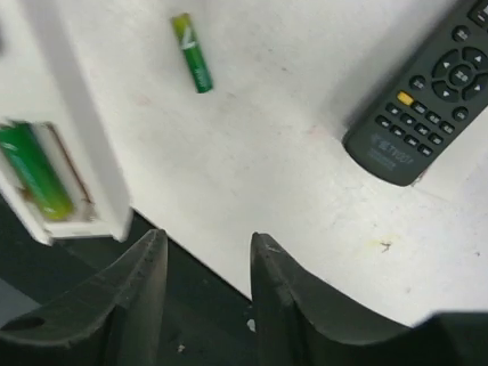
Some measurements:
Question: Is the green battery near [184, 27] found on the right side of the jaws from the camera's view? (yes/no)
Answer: no

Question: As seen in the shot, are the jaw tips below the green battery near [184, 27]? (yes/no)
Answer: yes

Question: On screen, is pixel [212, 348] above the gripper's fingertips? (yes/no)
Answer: no

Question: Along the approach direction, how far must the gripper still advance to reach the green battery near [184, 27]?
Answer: roughly 13.3 cm

